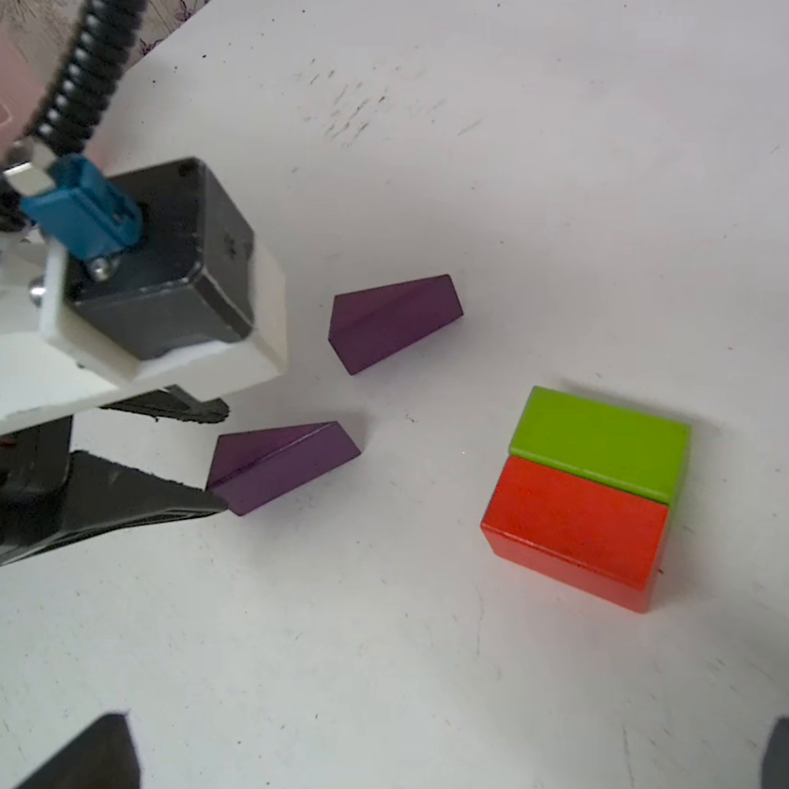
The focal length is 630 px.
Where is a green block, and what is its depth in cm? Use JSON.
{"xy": [592, 439], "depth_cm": 23.5}
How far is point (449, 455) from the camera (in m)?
0.282
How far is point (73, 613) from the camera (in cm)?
29.4
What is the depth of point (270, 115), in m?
0.472
